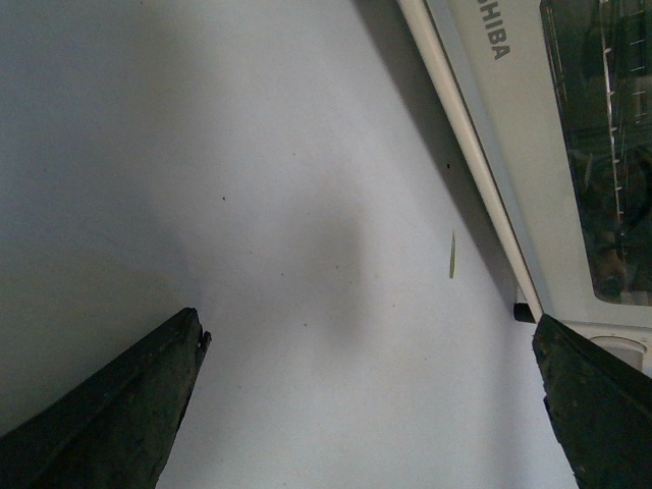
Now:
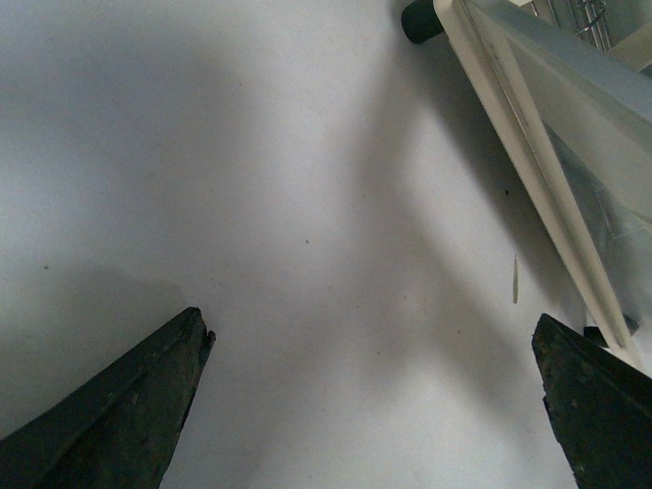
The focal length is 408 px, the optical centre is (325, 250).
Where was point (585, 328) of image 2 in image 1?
[515, 305]
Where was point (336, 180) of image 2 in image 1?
[262, 131]
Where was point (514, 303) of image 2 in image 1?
[451, 277]
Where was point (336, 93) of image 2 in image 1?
[264, 30]
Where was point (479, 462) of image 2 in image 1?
[411, 438]
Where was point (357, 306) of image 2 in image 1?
[283, 276]
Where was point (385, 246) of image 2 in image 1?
[318, 210]
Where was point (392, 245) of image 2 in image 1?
[326, 210]
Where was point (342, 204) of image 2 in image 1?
[268, 159]
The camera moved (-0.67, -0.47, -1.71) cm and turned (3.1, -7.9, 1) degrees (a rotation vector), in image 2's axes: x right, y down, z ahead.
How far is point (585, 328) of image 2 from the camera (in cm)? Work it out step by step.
Match in image 1: (515, 305)
Lens distortion: small
Without the rotation = (515, 305) rotated by (-3.1, 7.9, -1) degrees = (592, 329)
Parallax in x = 592 - 585 = 7 px, too small to triangulate
Depth ≈ 36.6 cm
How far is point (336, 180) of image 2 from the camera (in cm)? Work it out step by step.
Match in image 1: (262, 131)
Lens distortion: small
Without the rotation = (262, 131) rotated by (-3.1, 7.9, -1) degrees = (317, 156)
Parallax in y = 156 - 180 = -24 px
Pixels from centre = 156 - 250 = -94 px
Depth = (focal length * move down - pixels from centre * move ahead) / parallax = (408 * (-0.47) - (-94) * (-1.71)) / (-24) = (-191.76 - 160.74) / (-24) = -352.5 / (-24) = 14.7 cm
